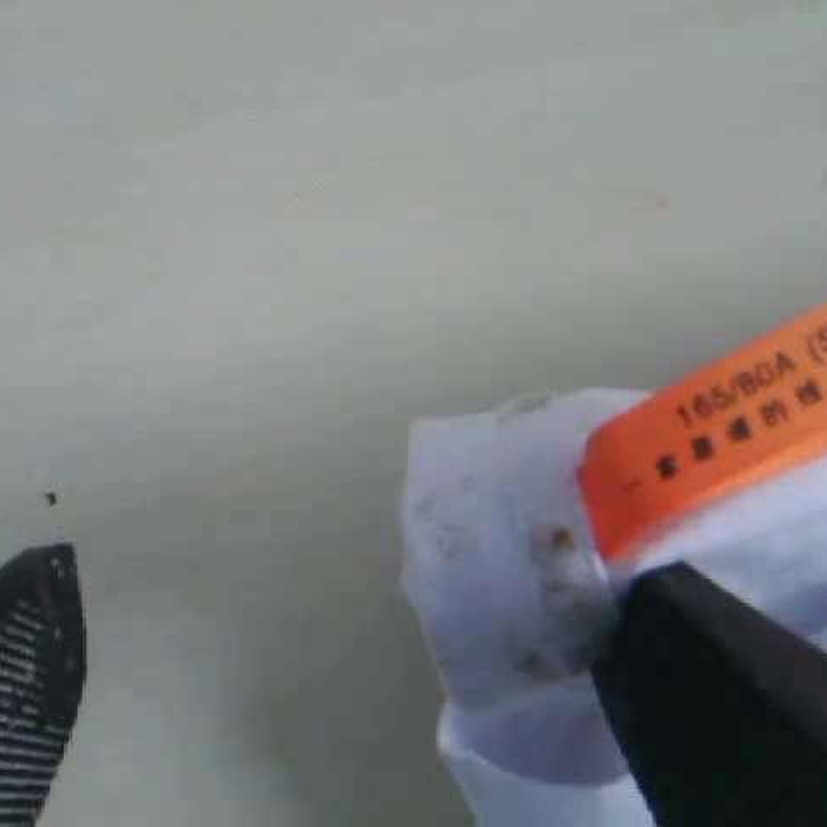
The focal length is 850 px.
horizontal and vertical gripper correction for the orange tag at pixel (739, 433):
4 cm to the right; 4 cm up
